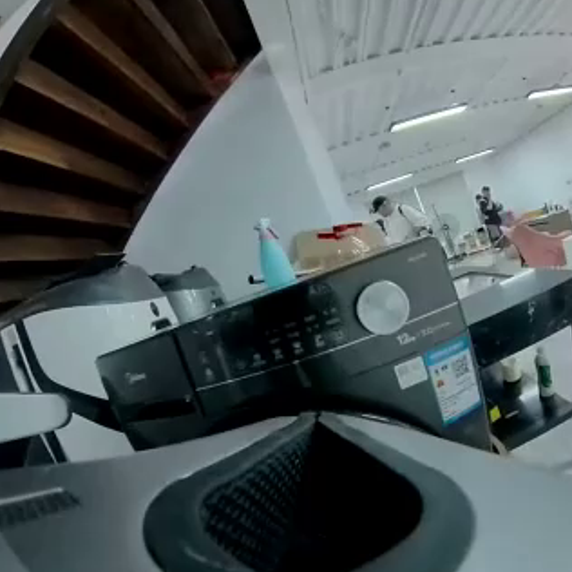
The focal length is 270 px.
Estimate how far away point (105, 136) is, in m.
1.184
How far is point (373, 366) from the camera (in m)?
0.335
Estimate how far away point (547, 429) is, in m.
0.728
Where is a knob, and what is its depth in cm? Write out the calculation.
Pixel: (381, 303)
Opposite edges: (364, 326), (403, 288)
Size in the image = sqrt((403 - 364)^2 + (326 - 288)^2) = 54 px
Real size: about 6.5 cm
Distance = focal length * real size / size in the image = 270 * 6.5 / 54 = 32.5 cm
